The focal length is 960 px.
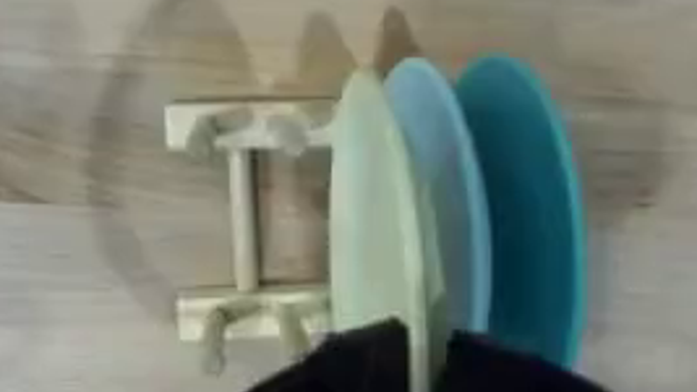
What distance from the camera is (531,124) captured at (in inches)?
10.19

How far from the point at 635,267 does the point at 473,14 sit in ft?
0.384

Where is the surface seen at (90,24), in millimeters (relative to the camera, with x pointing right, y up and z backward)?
(-86, 57, -335)

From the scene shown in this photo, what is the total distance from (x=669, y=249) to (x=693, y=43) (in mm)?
80

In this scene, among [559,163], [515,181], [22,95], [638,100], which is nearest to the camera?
[559,163]

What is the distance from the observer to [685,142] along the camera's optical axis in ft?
1.196

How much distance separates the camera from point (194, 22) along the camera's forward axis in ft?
1.112

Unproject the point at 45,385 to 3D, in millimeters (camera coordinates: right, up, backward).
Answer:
(-109, -69, -350)

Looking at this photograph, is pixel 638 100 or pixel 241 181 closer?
pixel 241 181

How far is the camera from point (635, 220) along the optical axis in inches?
14.44

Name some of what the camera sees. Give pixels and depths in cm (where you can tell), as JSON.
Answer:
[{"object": "cream-yellow plate", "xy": [382, 220]}, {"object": "light dish rack", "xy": [244, 220], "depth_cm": 34.1}]

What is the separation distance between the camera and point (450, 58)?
35.0cm

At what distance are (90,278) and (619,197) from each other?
0.200 m

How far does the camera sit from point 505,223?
27.5 cm

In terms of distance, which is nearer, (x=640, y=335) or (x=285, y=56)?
(x=285, y=56)

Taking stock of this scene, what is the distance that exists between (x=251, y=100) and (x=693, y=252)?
7.15 inches

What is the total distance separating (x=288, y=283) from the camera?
1.157 feet

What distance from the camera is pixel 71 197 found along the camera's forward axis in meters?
0.342
